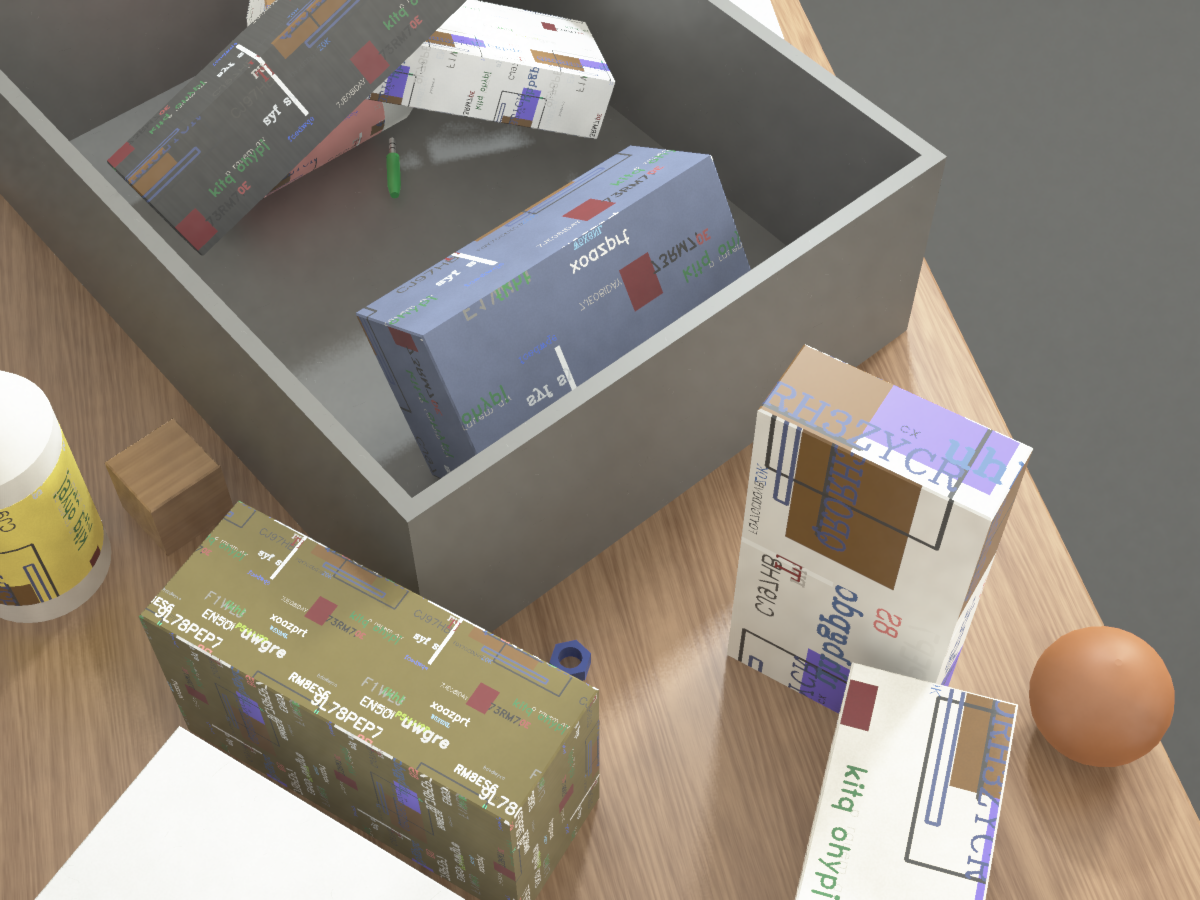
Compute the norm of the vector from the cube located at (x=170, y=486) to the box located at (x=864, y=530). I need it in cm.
Roughly 31.7cm.

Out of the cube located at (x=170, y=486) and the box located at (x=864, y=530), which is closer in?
The box.

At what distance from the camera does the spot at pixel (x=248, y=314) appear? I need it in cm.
Roughly 84.3cm.

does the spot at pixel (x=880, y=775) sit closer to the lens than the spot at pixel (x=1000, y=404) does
Yes.

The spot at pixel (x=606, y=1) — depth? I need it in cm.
Roughly 87.8cm.

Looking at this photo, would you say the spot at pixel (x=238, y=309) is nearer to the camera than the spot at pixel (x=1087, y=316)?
Yes.

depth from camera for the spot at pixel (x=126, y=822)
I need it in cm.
Roughly 59.1cm.

